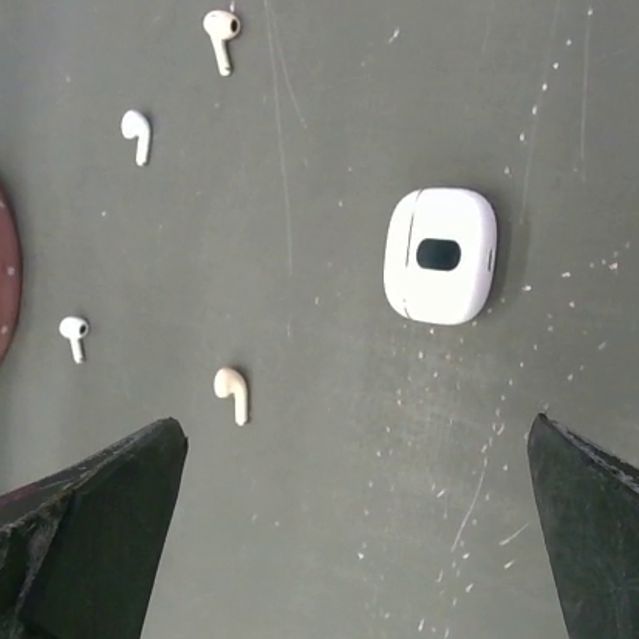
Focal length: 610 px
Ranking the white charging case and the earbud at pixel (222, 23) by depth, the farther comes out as the earbud.
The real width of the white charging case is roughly 43 mm.
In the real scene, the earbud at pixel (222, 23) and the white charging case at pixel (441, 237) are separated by 190 mm, point to point.
